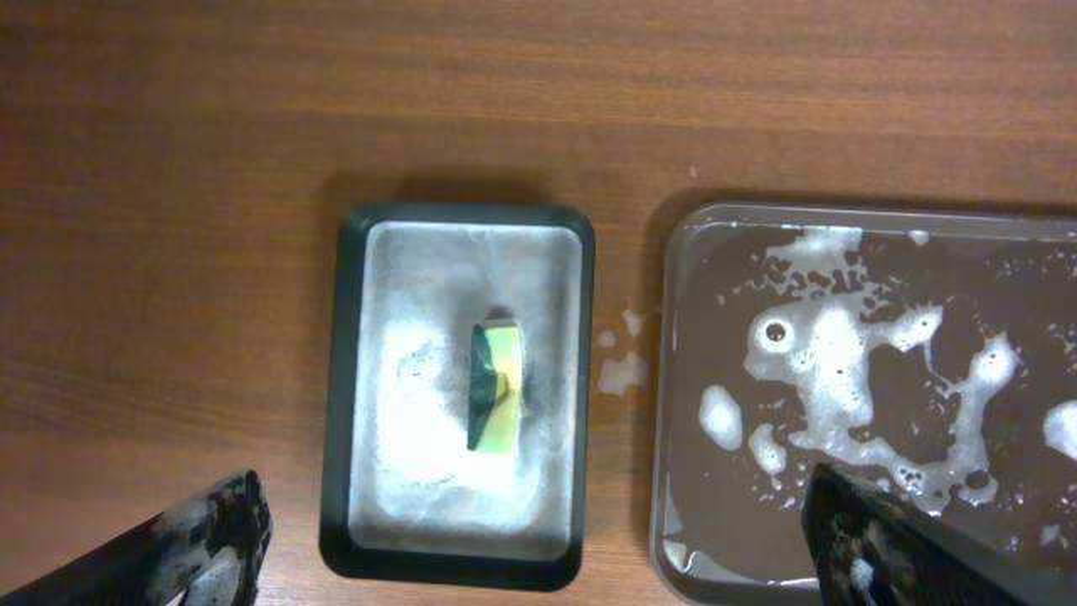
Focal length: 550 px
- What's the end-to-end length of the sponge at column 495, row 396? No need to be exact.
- Maybe 9 centimetres.
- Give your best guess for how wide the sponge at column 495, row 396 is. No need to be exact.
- Best guess: 4 centimetres.
